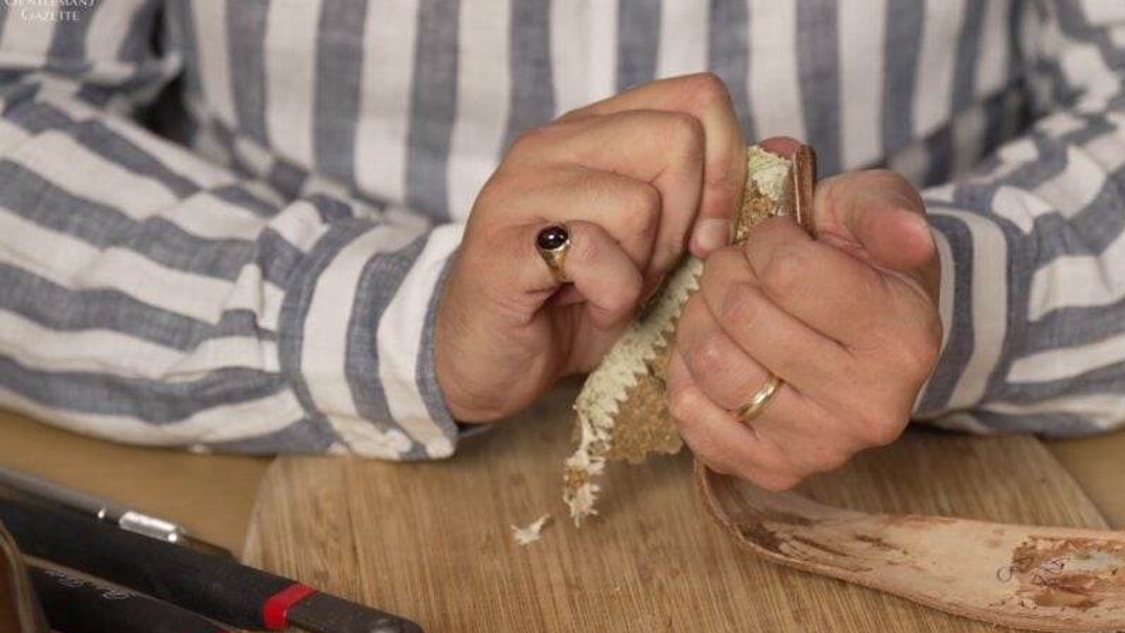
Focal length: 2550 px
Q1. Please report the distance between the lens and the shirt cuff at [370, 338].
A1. Approx. 78.8 cm.

